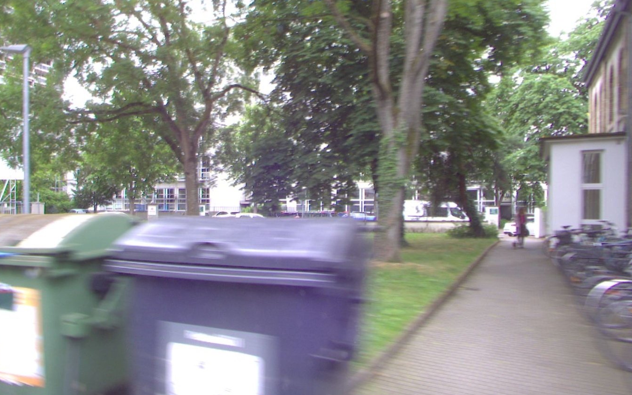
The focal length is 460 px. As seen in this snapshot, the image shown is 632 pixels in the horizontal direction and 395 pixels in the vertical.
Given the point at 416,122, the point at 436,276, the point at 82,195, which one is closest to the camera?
the point at 436,276

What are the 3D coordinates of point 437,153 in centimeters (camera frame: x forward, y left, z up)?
(2236, -562, 199)

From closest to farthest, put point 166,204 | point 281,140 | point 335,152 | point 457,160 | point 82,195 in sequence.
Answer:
1. point 335,152
2. point 281,140
3. point 457,160
4. point 82,195
5. point 166,204

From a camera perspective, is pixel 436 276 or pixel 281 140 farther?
pixel 281 140

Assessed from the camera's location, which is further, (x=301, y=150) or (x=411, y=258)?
(x=301, y=150)

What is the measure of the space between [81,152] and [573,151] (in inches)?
739

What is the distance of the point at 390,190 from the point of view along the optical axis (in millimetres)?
10933

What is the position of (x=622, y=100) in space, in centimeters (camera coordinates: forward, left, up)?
(1735, -1057, 325)

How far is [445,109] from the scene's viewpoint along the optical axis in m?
16.7

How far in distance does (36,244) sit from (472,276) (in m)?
10.8

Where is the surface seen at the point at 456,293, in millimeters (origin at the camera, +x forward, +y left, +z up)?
(9226, -2685, -1784)

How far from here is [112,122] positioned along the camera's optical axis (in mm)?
16912

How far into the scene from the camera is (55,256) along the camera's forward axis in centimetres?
257

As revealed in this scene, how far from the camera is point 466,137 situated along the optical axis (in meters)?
18.9

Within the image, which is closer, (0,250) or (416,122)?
(0,250)

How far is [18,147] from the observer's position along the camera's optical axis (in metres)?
13.9

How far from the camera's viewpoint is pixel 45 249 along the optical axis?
250 cm

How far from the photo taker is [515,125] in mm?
33926

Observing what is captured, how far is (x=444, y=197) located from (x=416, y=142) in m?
12.9

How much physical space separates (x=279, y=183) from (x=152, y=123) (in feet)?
21.8

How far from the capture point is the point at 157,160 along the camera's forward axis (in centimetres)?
2307

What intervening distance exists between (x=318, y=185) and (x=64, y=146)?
9.90 metres

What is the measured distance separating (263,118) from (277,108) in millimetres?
886
